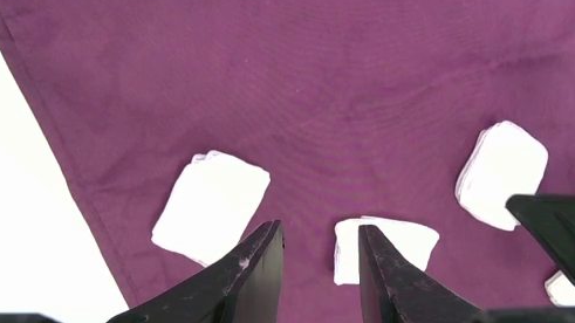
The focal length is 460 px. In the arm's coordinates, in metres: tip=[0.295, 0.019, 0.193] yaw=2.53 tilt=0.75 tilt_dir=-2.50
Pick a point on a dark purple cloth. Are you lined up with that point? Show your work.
Dark purple cloth: pixel (335, 40)
Where the gripper would land if it went straight down: (255, 158)
Gap right in the picture ≈ 0.057 m
Gap up in the picture ≈ 0.080 m
Picture right, in the arm's axes = (cos(yaw), sin(yaw)) = (cos(2.53), sin(2.53)) = (-0.819, 0.574)
Picture up, in the arm's axes = (-sin(yaw), cos(yaw)) = (-0.574, -0.819)
Move = gap right × picture right + gap up × picture up = 0.057 × (-0.819, 0.574) + 0.080 × (-0.574, -0.819) = (-0.093, -0.033) m
Goal = tip + move = (0.295, 0.019) + (-0.093, -0.033) = (0.202, -0.014) m
Distance to move = √((-0.093)² + (-0.033)²) = 0.099 m
Lined up (within 0.02 m)? 0.099 ≥ 0.02, so no
